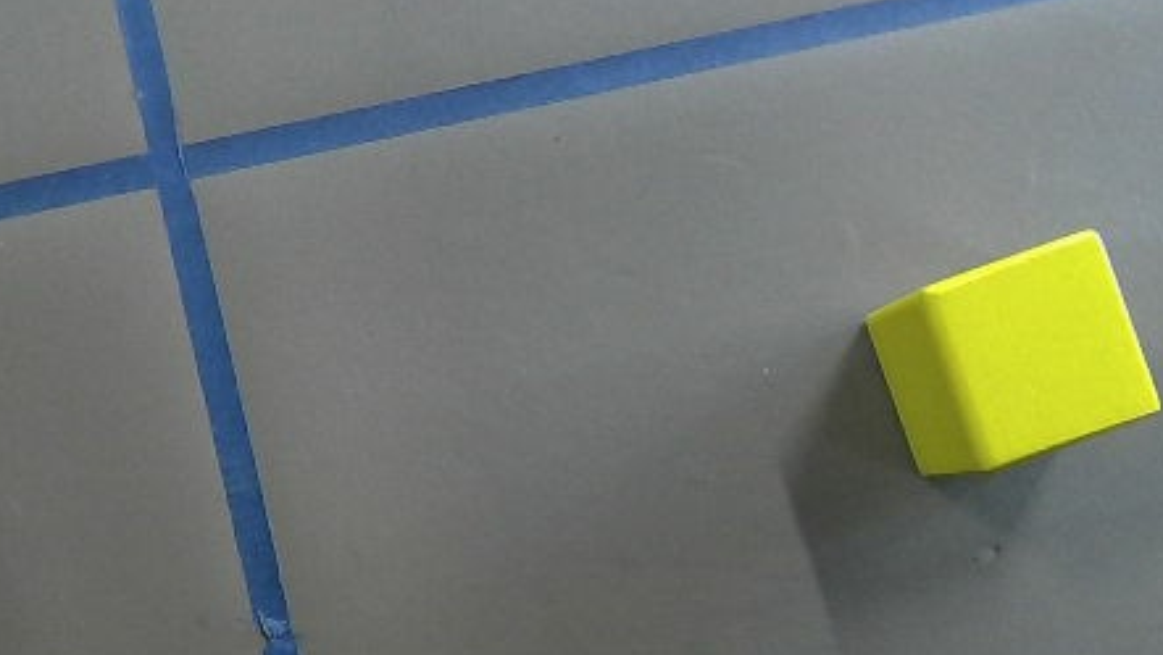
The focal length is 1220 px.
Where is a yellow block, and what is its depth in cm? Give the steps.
Location: (1011, 356)
Opposite edges: (896, 400), (1127, 318)
Size in pixels = √((1127 − 896)² + (400 − 318)²) = 245 px
True size ≈ 6.1 cm
Distance from the camera = focal length × true size ÷ size in pixels = 1220 × 6.1 ÷ 245 = 30.4 cm
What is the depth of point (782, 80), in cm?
35.4
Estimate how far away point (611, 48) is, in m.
0.351
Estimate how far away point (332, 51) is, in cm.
34.6
